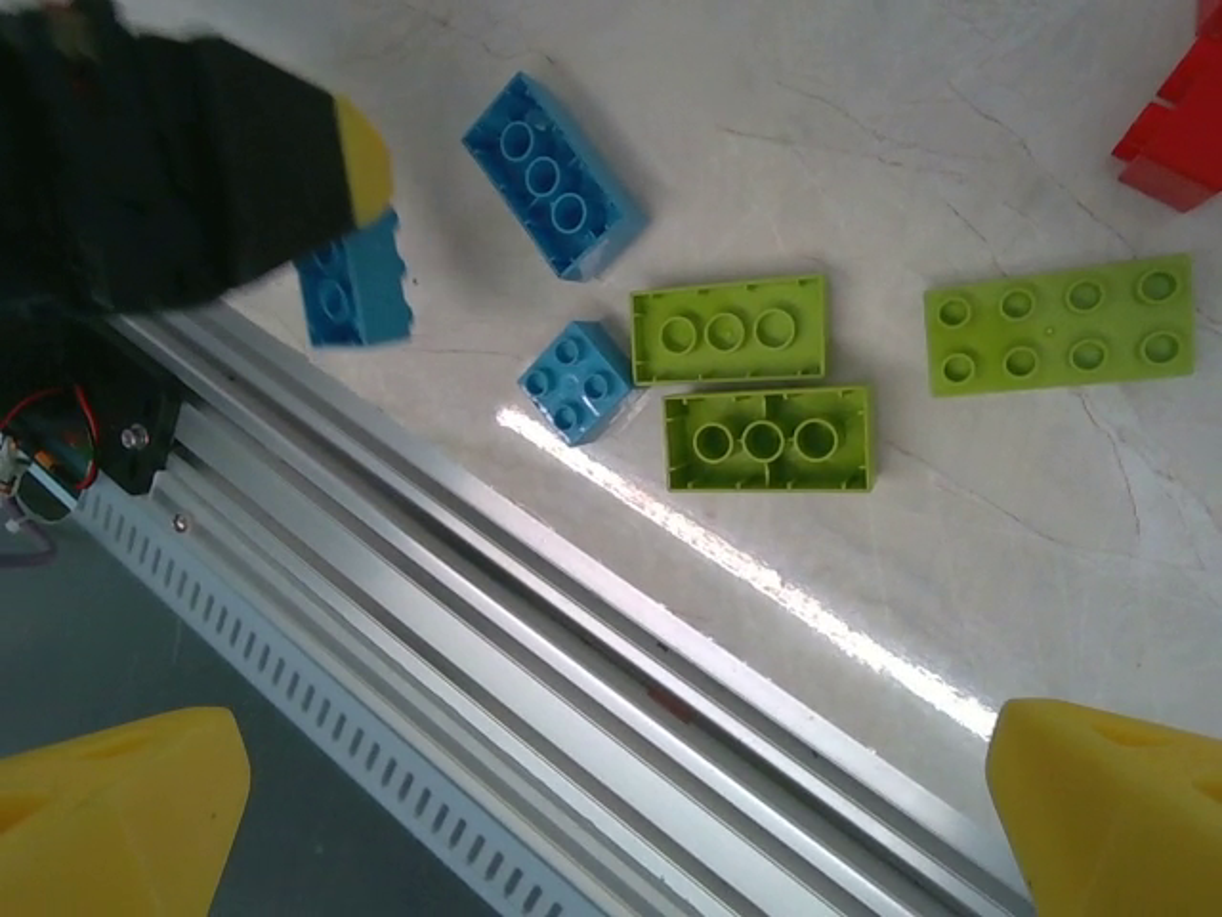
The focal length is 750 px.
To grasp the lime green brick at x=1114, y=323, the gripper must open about 3.0 centimetres.
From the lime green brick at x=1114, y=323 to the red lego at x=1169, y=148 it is 4.4 centimetres.
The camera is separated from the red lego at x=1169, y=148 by 17.3 centimetres.
